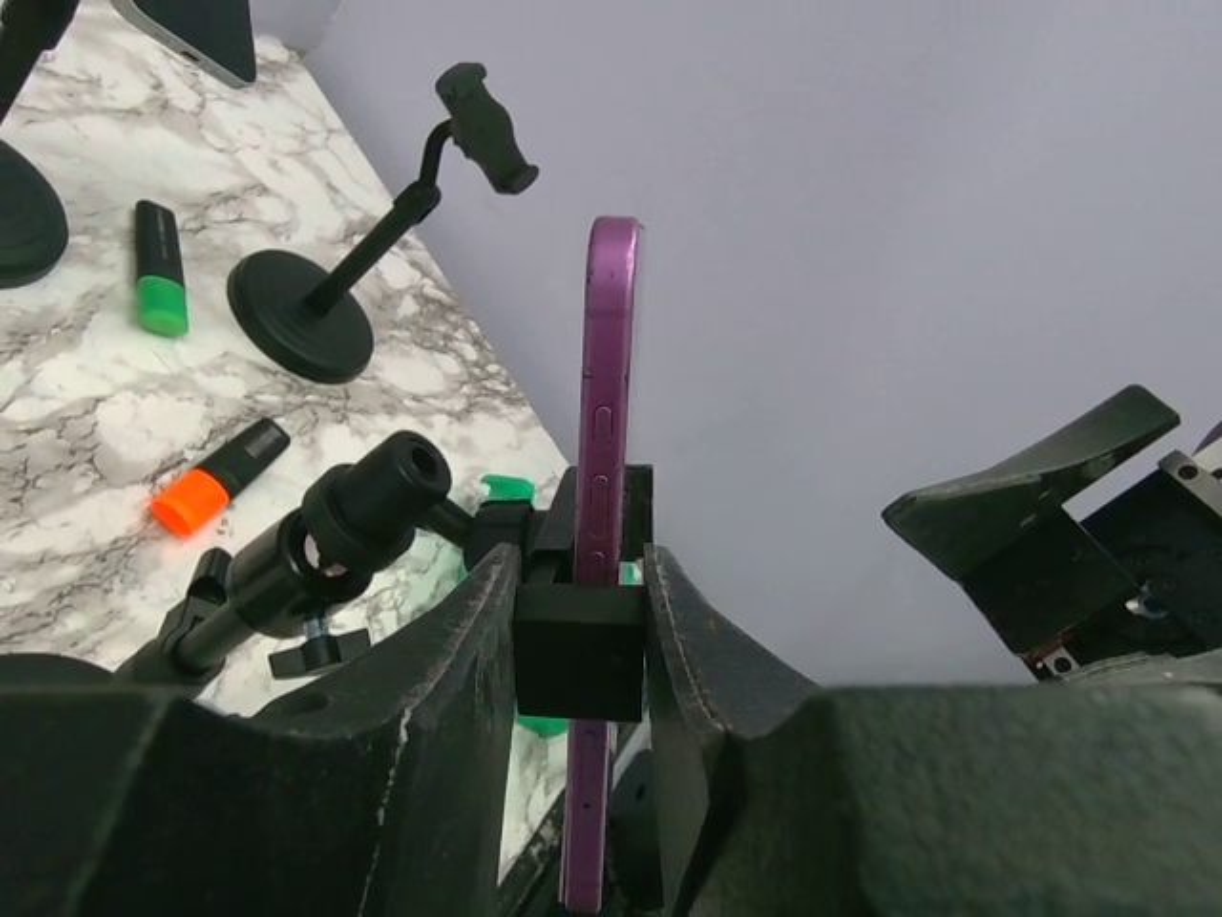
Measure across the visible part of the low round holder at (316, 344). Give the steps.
Real size ~ 10.9 cm
Opposite edges: (244, 260), (357, 374)
Apparent size = sqrt((357 - 244)**2 + (374 - 260)**2) = 161 px
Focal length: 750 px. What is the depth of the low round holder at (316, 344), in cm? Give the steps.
Depth = focal length * real size / apparent size = 750 * 10.9 / 161 = 50.8 cm
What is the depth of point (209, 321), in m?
0.489
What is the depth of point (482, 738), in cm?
9.1
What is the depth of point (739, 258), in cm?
68.9
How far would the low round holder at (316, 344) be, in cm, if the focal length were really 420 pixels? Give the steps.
Depth = focal length * real size / apparent size = 420 * 10.9 / 161 = 28.4 cm
